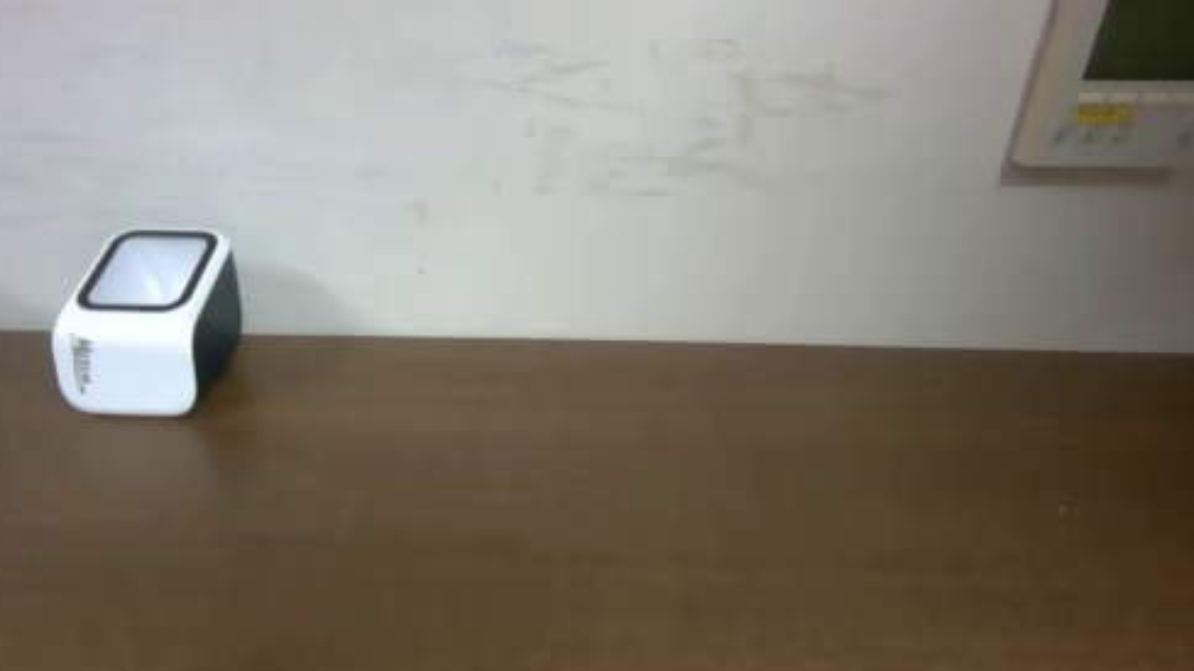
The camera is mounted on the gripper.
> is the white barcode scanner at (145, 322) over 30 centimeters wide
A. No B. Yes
A.
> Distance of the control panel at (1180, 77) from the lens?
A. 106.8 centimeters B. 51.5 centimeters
B.
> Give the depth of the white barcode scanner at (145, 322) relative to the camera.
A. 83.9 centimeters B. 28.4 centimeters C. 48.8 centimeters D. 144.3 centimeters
C.
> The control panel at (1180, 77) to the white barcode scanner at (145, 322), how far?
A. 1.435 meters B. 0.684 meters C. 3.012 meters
B.
